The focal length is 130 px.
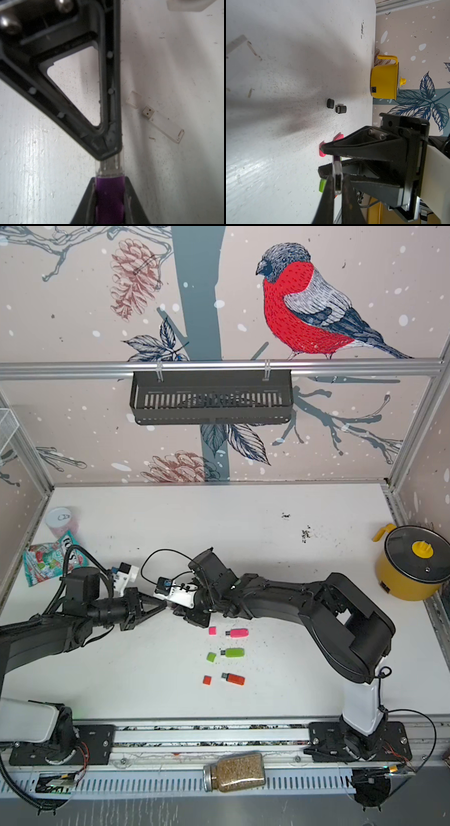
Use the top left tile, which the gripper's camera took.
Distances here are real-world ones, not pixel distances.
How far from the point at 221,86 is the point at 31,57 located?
0.243m

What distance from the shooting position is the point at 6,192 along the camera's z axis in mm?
132

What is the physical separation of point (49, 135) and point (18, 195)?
6.1 cm

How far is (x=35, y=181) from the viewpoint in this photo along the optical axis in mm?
137

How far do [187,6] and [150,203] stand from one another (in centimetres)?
16.5

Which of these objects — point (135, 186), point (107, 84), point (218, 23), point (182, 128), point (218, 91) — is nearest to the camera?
point (107, 84)

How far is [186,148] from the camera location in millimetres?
163

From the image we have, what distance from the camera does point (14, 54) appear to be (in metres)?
0.050

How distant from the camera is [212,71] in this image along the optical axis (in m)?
0.204

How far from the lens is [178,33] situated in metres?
0.222

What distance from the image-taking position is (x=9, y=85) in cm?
5.1

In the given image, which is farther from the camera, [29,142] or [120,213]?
[29,142]

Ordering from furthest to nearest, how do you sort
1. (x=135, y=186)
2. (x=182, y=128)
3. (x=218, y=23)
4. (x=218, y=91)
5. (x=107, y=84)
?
(x=218, y=23) → (x=218, y=91) → (x=182, y=128) → (x=135, y=186) → (x=107, y=84)

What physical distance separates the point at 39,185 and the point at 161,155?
13.9 centimetres

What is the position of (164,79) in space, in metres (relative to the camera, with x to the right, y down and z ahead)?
(0.076, -0.045, 0.191)

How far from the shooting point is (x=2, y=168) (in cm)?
13.8

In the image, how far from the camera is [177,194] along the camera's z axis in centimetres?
14.7

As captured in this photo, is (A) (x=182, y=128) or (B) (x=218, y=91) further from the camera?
(B) (x=218, y=91)

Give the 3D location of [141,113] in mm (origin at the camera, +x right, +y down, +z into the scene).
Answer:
(39, 1, 172)

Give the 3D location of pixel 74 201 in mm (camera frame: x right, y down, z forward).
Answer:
(-39, 86, 135)

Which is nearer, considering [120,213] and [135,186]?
[120,213]

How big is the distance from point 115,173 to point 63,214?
0.302ft

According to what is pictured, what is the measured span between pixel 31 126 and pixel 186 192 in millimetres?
191
